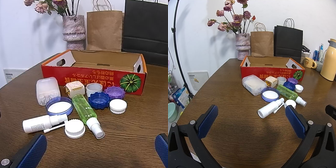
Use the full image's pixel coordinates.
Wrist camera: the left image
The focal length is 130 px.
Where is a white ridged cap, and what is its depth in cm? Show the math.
Pixel: (75, 128)
Endpoints: (64, 128), (85, 128)
Apparent span = 85 - 64 = 21 px
Real span ≈ 4.0 cm
Distance = focal length · real span / apparent span = 130 · 4.0 / 21 = 24.8 cm
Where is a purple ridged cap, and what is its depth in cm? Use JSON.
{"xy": [114, 92], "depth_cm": 34.5}
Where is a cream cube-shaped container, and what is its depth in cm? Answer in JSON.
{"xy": [75, 87], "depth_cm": 33.5}
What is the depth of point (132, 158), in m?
0.20
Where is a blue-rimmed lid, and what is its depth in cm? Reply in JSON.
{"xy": [59, 106], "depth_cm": 31.6}
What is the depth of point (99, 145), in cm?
22.4
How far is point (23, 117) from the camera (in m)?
0.28
